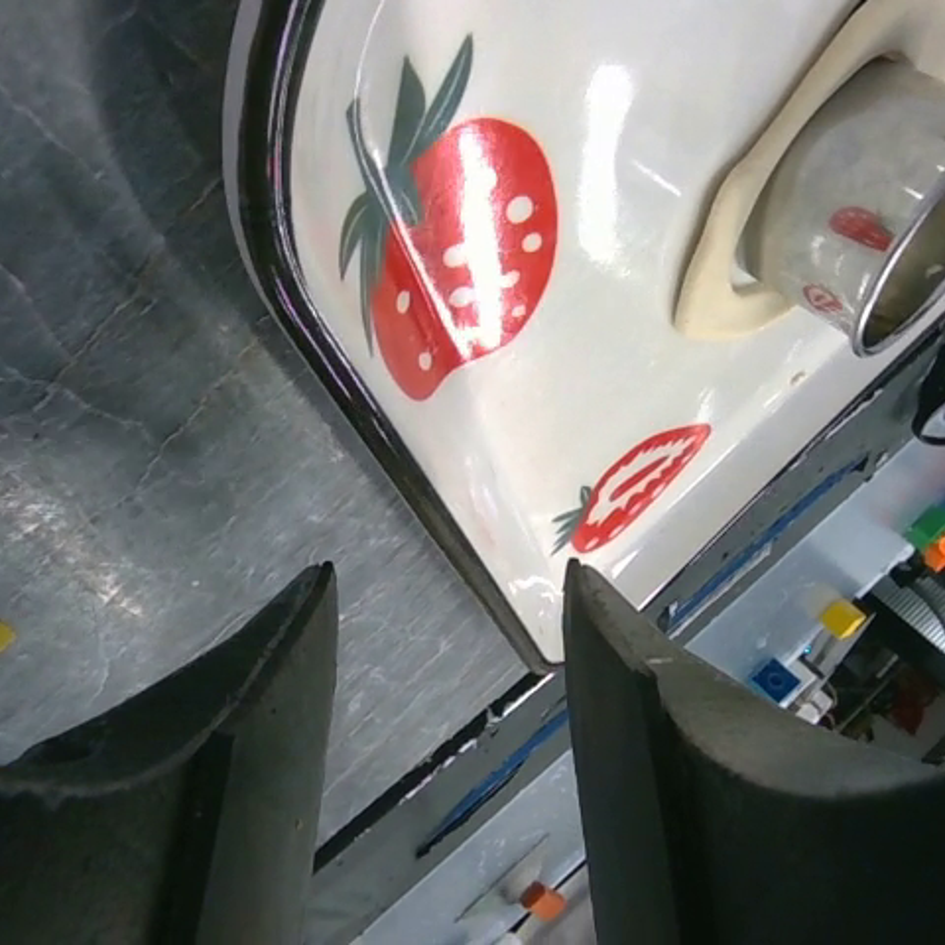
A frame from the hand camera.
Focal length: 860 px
(1) Sighting down the gripper, is the tray at column 579, row 434 within 1.9 centimetres of that line? True or false?
Solution: False.
(2) Would the hand remain short of the tray at column 579, row 434 following a 3 centimetres forward move along its axis? True or false?
Solution: True.
